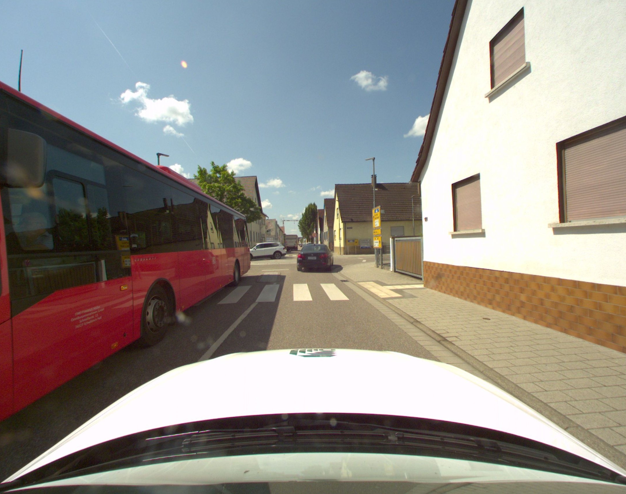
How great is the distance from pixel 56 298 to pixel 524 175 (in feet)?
21.9

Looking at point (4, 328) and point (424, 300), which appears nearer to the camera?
point (4, 328)

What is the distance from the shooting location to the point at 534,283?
4762 millimetres

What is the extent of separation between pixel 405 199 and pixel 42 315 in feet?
119

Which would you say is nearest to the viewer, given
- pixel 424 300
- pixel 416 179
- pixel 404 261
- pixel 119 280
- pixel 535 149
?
pixel 119 280

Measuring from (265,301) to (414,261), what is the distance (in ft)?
21.4

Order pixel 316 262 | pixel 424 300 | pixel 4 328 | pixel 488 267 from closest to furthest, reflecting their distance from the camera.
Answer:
pixel 4 328 → pixel 488 267 → pixel 424 300 → pixel 316 262

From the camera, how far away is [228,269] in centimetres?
906

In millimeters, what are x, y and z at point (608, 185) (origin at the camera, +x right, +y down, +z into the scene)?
(3829, -788, 3688)

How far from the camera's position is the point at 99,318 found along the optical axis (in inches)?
122

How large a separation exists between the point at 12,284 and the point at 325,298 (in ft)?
20.4

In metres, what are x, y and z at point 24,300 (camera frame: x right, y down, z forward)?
(-2.32, 0.42, 2.23)

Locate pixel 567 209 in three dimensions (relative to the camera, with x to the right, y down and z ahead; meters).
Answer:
(3.80, -0.56, 4.24)

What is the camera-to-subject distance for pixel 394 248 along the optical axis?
13.4 metres

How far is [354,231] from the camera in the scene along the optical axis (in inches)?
1288

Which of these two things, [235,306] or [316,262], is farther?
[316,262]

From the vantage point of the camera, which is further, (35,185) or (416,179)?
(416,179)

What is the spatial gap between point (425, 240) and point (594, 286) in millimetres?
4991

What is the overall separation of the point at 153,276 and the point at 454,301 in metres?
6.38

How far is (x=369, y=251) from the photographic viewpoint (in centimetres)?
3281

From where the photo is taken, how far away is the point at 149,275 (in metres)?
4.21

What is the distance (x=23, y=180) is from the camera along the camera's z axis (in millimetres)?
2217

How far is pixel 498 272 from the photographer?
18.4 ft
